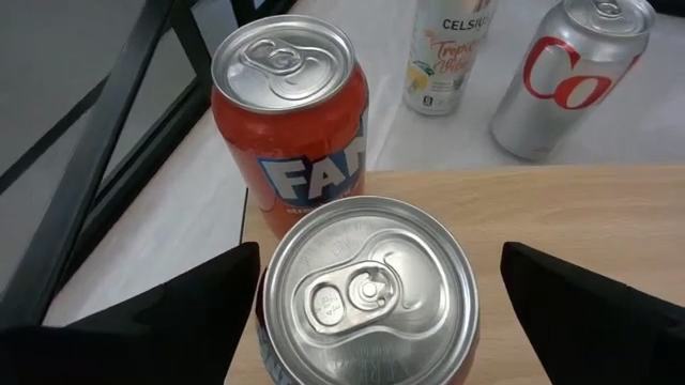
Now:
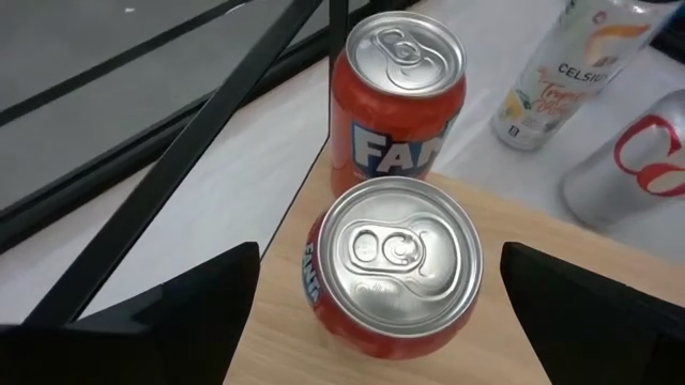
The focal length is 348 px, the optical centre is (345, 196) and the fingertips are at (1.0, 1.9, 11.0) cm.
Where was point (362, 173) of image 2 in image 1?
[296, 208]
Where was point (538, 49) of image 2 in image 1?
[417, 15]
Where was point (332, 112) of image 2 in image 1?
[234, 156]
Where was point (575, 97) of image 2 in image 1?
[469, 48]
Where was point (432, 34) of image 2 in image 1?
[305, 31]
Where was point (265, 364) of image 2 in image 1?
out of view
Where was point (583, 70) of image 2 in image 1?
[465, 19]
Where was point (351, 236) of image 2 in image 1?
[306, 299]
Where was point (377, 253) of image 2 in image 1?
[345, 307]
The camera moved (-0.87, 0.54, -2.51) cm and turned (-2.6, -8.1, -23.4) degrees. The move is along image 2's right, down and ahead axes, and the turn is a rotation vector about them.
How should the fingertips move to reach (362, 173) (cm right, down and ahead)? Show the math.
In image 1: (296, 208)
Lens distortion: small
Corrected for the turn = (296, 208) rotated by (2.6, 8.1, 23.4) degrees = (347, 182)
Parallax in x = 347 - 362 = -15 px
Pixels from centre = 347 - 345 = 2 px
Depth = (focal length * move right - pixels from centre * move ahead) / parallax = (348 * (-0.87) - 2 * (-2.51)) / (-15) = (-302.76 - (-5.02)) / (-15) = -297.74 / (-15) = 19.8 cm
Right of the camera = (x - centre x) * depth / focal length = (362 - 345) * 19.8 / 348 = 1.0 cm
Down from the camera = (y - centre y) * depth / focal length = (173 - 196) * 19.8 / 348 = -1.3 cm
Offset = (right, down, depth) - fingertips = (1.0, -1.3, 19.8) - (1.0, 1.9, 11.0) = (0.0, -3.2, 8.8) cm
Between the fingers? no
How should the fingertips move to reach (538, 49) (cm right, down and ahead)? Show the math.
In image 1: (417, 15)
Lens distortion: small
Corrected for the turn = (417, 15) rotated by (2.6, 8.1, 23.4) degrees = (547, 42)
Parallax in x = 547 - 538 = 9 px, too small to triangulate
Depth: about 26.8 cm
Right of the camera: about 15.1 cm
Down from the camera: about -11.4 cm
Offset = (right, down, depth) - fingertips = (15.1, -11.4, 26.8) - (1.0, 1.9, 11.0) = (14.1, -13.3, 15.8) cm
Between the fingers? no
